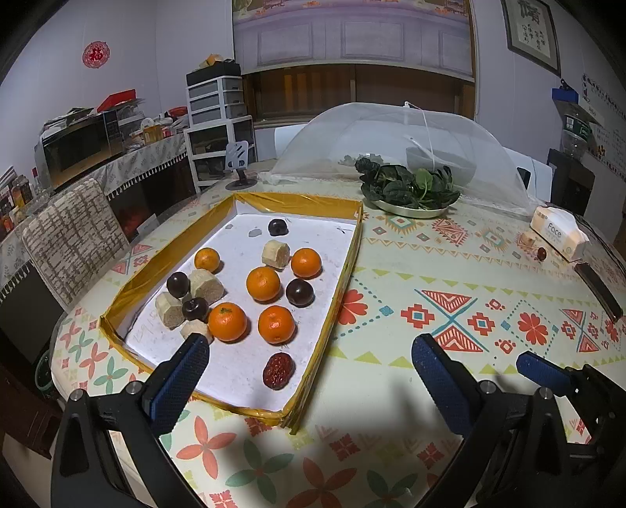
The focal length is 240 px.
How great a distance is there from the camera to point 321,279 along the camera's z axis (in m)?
0.276

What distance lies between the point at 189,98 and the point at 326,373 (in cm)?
173.8

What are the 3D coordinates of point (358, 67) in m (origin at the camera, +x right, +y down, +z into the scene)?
(0.305, -1.262, 1.131)

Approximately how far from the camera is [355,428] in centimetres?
14.7

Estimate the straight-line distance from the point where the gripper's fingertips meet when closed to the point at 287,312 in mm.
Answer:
81

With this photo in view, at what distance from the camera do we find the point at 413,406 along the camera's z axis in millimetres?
156

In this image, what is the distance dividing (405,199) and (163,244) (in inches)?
16.91

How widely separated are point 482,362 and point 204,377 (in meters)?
0.260

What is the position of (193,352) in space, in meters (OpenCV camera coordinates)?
(-0.051, 0.038, 0.090)

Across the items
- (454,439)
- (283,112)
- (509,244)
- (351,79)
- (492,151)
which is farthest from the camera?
(283,112)

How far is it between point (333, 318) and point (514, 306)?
24.0cm

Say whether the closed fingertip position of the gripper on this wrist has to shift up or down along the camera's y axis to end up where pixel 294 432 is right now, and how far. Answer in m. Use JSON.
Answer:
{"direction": "down", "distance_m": 0.087}

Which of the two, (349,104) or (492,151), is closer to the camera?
(492,151)

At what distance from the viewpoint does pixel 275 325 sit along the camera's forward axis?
197 millimetres

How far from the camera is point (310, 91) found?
4.426ft

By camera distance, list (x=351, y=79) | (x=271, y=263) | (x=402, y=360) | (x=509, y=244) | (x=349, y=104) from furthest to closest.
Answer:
(x=351, y=79), (x=349, y=104), (x=509, y=244), (x=271, y=263), (x=402, y=360)

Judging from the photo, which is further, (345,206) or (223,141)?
(223,141)

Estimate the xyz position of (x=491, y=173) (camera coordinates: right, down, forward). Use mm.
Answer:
(431, -219, 427)

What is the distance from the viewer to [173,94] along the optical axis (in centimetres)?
135.5

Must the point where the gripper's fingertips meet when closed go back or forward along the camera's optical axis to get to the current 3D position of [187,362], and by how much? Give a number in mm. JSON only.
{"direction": "back", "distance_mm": 47}

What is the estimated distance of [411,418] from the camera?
14.8cm

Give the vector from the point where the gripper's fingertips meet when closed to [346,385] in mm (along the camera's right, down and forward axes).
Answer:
(29, 64, 48)

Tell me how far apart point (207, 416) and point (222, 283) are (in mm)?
161

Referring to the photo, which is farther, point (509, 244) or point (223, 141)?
point (223, 141)

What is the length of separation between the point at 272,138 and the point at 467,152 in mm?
1370

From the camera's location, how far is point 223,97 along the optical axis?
1133 mm

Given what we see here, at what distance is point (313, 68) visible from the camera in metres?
1.231
